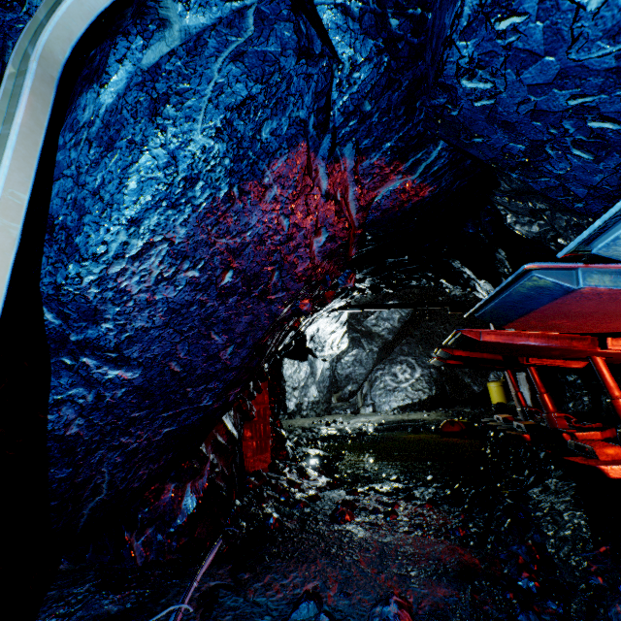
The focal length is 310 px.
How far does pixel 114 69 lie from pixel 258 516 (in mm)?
4681

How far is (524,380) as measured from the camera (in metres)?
11.5

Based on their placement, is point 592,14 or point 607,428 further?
point 607,428

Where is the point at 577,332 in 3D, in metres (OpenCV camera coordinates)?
(3.06, 0.25, 3.56)

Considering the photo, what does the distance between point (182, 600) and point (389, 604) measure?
5.25 ft

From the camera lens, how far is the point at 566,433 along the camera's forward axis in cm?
669

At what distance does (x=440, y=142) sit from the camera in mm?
2307

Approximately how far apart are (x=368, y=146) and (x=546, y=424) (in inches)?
346

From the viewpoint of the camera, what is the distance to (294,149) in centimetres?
187

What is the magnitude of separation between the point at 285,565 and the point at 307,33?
160 inches

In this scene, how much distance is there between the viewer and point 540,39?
3.19 feet

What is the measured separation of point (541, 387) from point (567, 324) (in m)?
5.53

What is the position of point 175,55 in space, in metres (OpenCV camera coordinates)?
(-0.67, -1.26, 1.54)

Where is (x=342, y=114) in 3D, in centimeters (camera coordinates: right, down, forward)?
(20, -124, 196)

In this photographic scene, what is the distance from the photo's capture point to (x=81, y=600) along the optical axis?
98.5 inches

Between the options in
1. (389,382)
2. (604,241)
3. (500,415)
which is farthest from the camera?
(389,382)

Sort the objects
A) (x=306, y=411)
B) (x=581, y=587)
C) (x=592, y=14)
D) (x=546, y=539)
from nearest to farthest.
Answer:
(x=592, y=14)
(x=581, y=587)
(x=546, y=539)
(x=306, y=411)

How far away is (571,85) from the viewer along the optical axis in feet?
3.44

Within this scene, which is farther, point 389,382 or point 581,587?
point 389,382

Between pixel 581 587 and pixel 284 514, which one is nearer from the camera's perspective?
pixel 581 587

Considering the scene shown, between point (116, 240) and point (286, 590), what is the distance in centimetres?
294

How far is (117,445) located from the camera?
2436 mm

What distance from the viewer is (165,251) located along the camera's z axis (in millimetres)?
1781
